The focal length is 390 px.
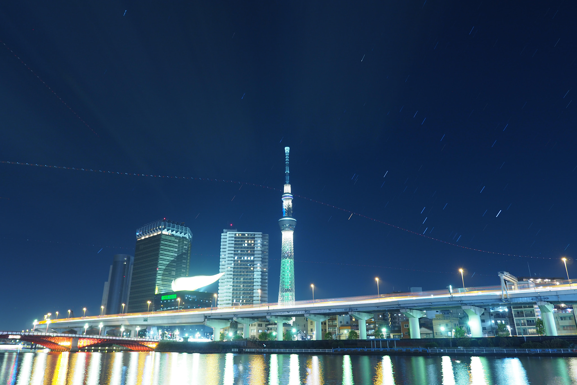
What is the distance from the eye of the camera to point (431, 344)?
210ft

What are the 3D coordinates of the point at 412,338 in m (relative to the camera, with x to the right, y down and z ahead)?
(21.34, 25.19, 67.00)

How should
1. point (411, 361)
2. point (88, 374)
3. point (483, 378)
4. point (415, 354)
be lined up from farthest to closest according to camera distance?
point (415, 354) → point (411, 361) → point (88, 374) → point (483, 378)

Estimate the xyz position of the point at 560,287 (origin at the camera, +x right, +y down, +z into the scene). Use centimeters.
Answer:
(4302, 1506, 6150)

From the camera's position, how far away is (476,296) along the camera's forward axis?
66.5 metres

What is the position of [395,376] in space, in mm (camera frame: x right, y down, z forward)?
(9005, 15471, 32750)

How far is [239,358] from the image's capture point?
216 feet

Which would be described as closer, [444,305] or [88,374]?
[88,374]

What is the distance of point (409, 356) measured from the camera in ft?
197

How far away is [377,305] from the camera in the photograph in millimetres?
74875

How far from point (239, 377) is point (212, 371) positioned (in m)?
8.14

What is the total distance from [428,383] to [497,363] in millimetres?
21959

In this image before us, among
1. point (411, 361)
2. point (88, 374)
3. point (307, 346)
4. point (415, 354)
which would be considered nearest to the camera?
point (88, 374)

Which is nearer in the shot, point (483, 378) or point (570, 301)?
point (483, 378)

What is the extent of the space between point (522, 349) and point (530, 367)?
19.3 meters

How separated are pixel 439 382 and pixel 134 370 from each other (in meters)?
33.5

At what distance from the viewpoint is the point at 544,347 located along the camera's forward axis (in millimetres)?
53531

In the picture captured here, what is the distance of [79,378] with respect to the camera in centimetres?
3575

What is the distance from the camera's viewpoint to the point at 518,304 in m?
67.9

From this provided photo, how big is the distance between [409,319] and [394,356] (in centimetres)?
1479

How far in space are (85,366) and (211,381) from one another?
96.3ft

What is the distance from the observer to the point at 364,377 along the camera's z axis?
32219 millimetres

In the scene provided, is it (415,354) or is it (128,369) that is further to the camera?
(415,354)
